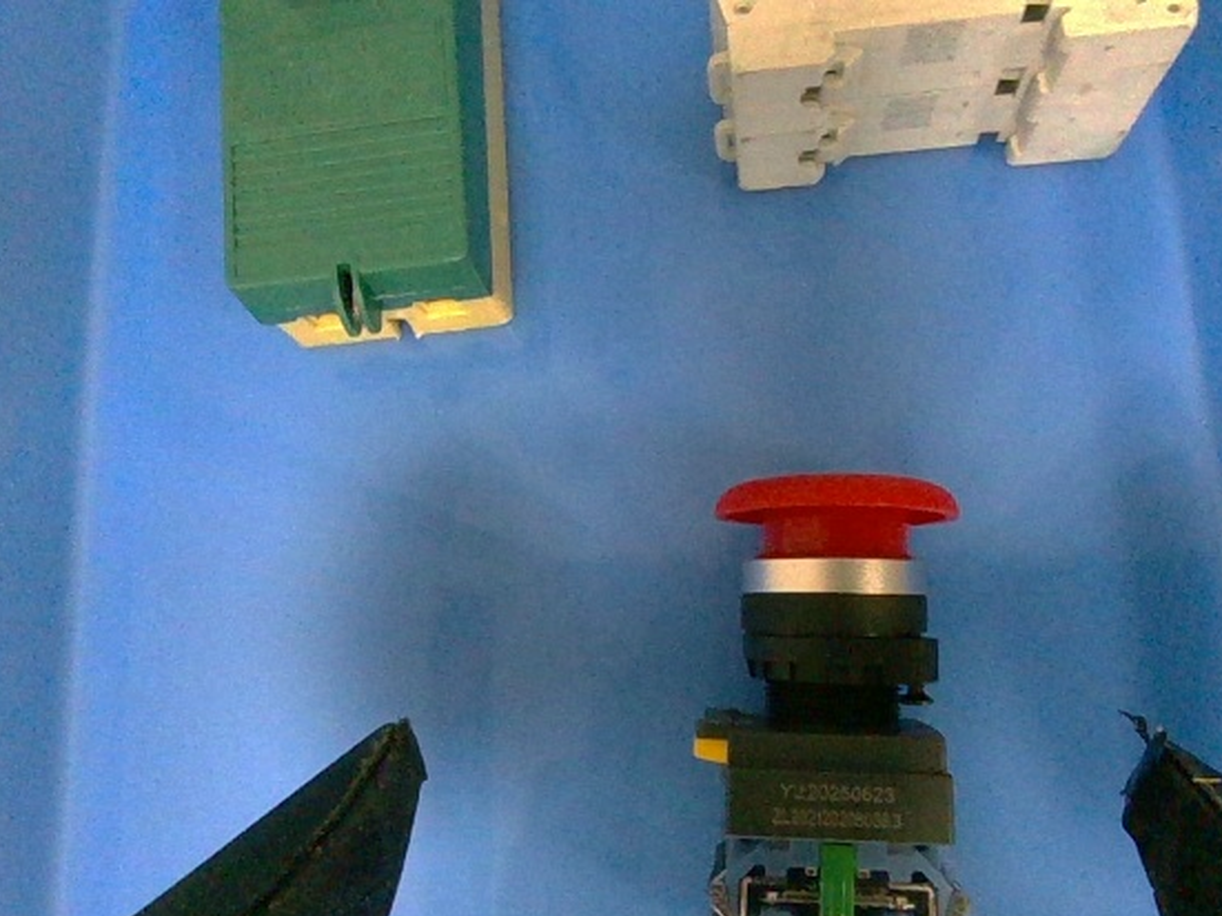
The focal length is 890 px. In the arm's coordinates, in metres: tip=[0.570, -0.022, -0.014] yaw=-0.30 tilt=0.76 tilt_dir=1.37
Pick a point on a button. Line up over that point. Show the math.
Button: at (828, 775)
Going straight down, the gripper lands at: (759, 737)
Gap right in the image: about 0.010 m
Gap up in the image: about -0.005 m
Image right, in the arm's axes = (cos(yaw), sin(yaw)) = (cos(-0.30), sin(-0.30)) = (0.955, -0.296)
Image up, in the arm's axes = (-sin(yaw), cos(yaw)) = (0.296, 0.955)
Move = gap right * image right + gap up * image up = 0.010 * (0.955, -0.296) + (-0.005) * (0.296, 0.955) = (0.008, -0.008) m
New position = tip + move = (0.570, -0.022) + (0.008, -0.008) = (0.578, -0.030) m
Distance to move = sqrt(0.008^2 + (-0.008)^2) = 0.011 m
Lined up before moving (within 0.02 m)? 0.011 < 0.02, so yes
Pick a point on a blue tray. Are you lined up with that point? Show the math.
Blue tray: at (156, 557)
Going straight down, the gripper lands at: (759, 737)
Gap right in the image: about -0.119 m
Gap up in the image: about 0.032 m
Image right, in the arm's axes = (cos(yaw), sin(yaw)) = (cos(-0.30), sin(-0.30)) = (0.955, -0.296)
Image up, in the arm's axes = (-sin(yaw), cos(yaw)) = (0.296, 0.955)
Move = gap right * image right + gap up * image up = -0.119 * (0.955, -0.296) + 0.032 * (0.296, 0.955) = (-0.104, 0.066) m
New position = tip + move = (0.570, -0.022) + (-0.104, 0.066) = (0.466, 0.044) m
Distance to move = sqrt((-0.104)^2 + 0.066^2) = 0.123 m
Lined up (within 0.02 m)? 0.123 >= 0.02, so no
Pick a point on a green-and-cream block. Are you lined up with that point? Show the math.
Green-and-cream block: at (364, 165)
Going straight down, the gripper lands at: (759, 737)
Gap right in the image: about -0.068 m
Gap up in the image: about 0.095 m
Image right, in the arm's axes = (cos(yaw), sin(yaw)) = (cos(-0.30), sin(-0.30)) = (0.955, -0.296)
Image up, in the arm's axes = (-sin(yaw), cos(yaw)) = (0.296, 0.955)
Move = gap right * image right + gap up * image up = -0.068 * (0.955, -0.296) + 0.095 * (0.296, 0.955) = (-0.037, 0.111) m
New position = tip + move = (0.570, -0.022) + (-0.037, 0.111) = (0.533, 0.089) m
Distance to move = sqrt((-0.037)^2 + 0.111^2) = 0.117 m
Lined up (within 0.02 m)? 0.117 >= 0.02, so no
